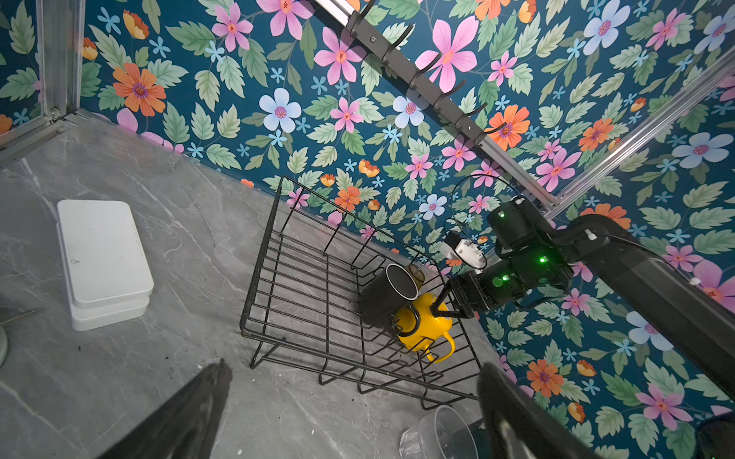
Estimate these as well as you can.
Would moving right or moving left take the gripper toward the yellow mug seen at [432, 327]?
Right

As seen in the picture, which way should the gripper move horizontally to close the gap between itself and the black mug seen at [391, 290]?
Right

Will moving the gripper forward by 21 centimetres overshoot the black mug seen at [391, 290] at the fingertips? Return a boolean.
False

